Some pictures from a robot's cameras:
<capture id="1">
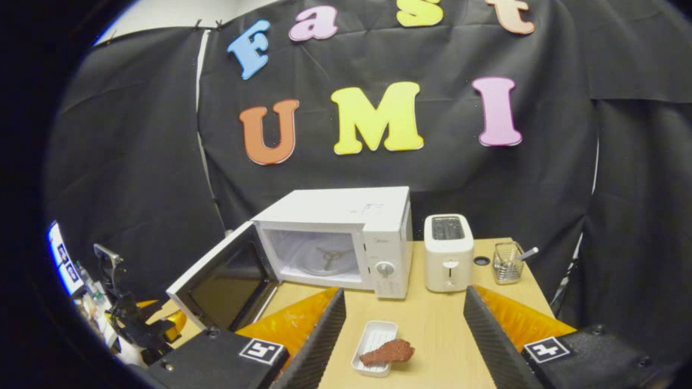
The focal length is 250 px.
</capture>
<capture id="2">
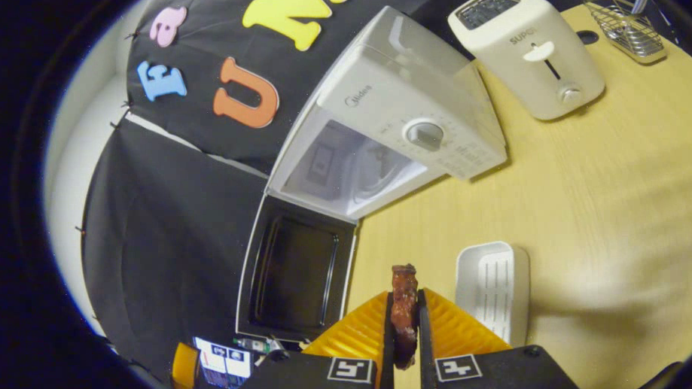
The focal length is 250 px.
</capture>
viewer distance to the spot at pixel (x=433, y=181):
40.2 cm
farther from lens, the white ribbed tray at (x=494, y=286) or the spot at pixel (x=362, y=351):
the white ribbed tray at (x=494, y=286)
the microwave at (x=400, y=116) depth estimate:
22.4 cm
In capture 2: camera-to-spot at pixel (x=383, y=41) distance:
19.4 cm
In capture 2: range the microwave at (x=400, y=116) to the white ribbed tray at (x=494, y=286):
23.1 cm
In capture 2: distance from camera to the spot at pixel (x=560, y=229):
17.0 cm
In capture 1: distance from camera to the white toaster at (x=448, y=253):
50.7 cm
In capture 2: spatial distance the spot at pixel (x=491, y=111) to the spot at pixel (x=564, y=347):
35.1 cm
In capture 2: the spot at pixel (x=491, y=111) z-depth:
27.2 cm
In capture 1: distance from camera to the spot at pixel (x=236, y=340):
7.3 cm
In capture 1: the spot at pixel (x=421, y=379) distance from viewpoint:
30.8 cm
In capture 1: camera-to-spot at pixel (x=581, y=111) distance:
55.3 cm
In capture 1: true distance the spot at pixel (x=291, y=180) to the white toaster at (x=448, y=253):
76.7 cm
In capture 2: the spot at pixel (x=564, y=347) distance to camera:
10.4 cm
